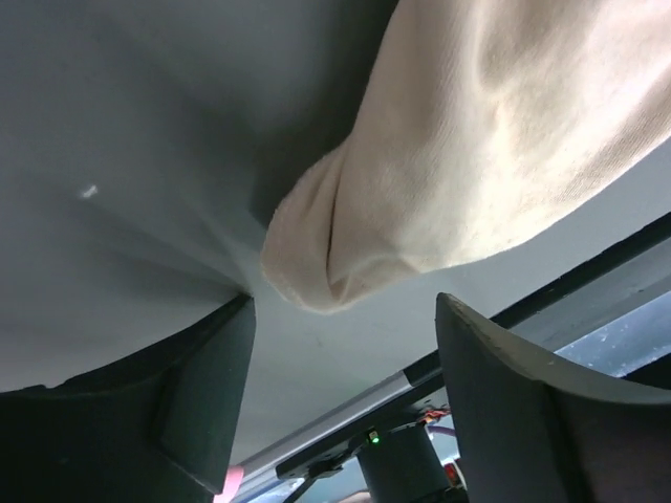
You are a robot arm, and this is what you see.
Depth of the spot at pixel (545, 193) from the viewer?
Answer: 12.1 cm
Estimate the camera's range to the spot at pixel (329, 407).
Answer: 28.6 cm
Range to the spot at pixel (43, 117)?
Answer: 7.8 cm
